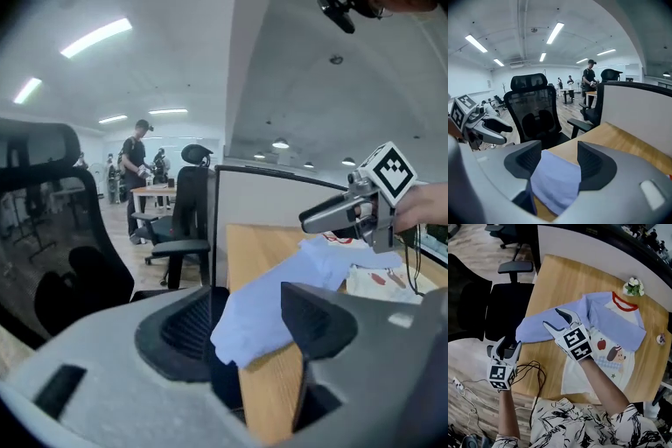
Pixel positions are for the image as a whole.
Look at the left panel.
depth from camera for the cuff at pixel 260,319
Measure in meters. Digits only.
0.179
depth from camera for point 286,255
Measure in meters. Digits only.
0.362
Estimate, in the real 3D scene, the distance from point 132,169 to the cuff at pixel 260,319. Measure in meters. Digits only.
2.097
How far does point 286,255 sit from point 227,130 (meters)? Digits only.
3.542
Distance of point 132,169 from the lens (meters)? Digits only.
1.566
What distance is there between point 341,152 and point 122,222 (meters)? Digits only.
8.171
